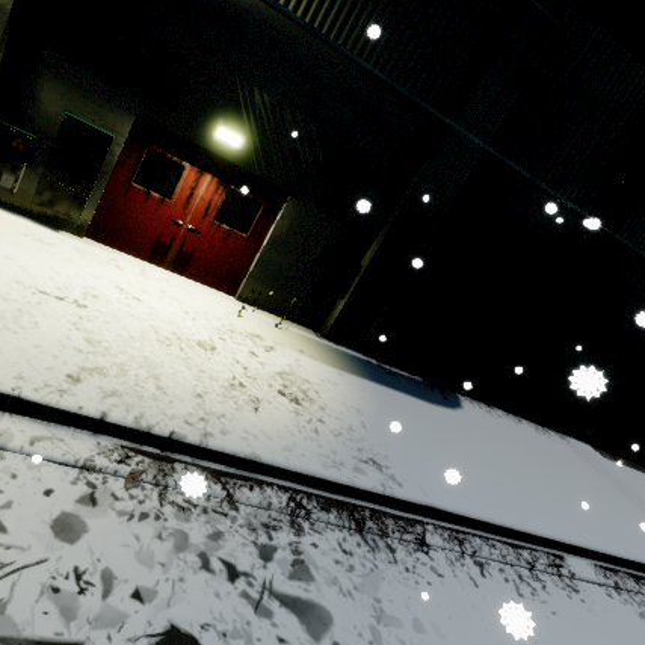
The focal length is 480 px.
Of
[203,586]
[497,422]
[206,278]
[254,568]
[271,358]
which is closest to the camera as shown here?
[203,586]

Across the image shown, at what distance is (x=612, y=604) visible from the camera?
7.43 meters

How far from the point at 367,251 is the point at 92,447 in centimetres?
676

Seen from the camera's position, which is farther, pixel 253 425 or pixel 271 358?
pixel 271 358

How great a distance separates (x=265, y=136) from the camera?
325 inches

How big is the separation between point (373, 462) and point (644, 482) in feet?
35.5

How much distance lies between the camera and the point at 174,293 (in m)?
8.10

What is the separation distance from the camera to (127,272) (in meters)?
7.82

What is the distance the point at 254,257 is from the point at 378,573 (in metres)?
5.91

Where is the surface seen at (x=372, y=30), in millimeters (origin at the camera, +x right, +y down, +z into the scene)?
(339, -2022, 3212)

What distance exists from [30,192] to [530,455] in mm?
10790

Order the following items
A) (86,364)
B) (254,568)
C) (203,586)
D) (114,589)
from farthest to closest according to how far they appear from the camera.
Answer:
1. (86,364)
2. (254,568)
3. (203,586)
4. (114,589)

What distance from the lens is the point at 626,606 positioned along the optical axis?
7.62m

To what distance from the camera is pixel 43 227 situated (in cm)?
759

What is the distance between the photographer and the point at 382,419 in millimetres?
8140

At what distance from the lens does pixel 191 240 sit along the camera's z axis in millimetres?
8788

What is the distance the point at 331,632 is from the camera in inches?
168

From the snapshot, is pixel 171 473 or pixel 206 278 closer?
pixel 171 473

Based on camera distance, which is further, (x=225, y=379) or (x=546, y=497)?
(x=546, y=497)

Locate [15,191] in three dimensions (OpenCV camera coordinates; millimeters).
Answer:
(-5011, -2149, 7367)

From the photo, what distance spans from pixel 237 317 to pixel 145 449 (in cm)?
415

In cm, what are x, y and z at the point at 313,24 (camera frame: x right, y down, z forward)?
(-16, -498, 768)

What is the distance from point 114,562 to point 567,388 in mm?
12718
